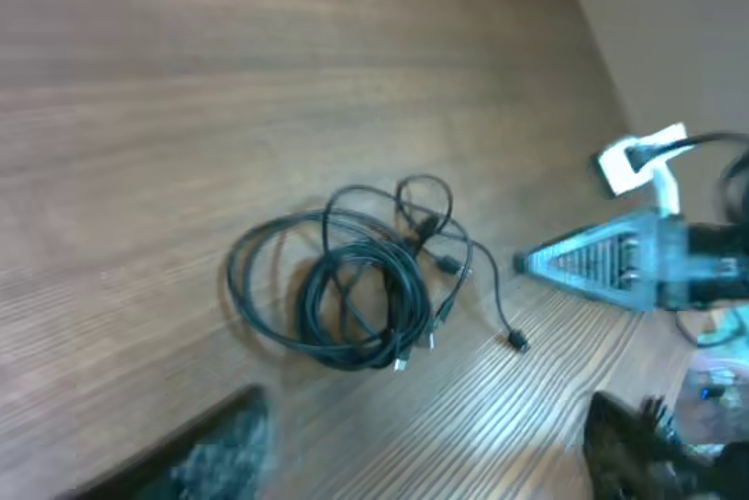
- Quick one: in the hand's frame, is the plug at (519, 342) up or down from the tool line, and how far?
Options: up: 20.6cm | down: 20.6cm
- down: 20.6cm
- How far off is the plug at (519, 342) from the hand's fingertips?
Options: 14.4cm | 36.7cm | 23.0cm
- 36.7cm
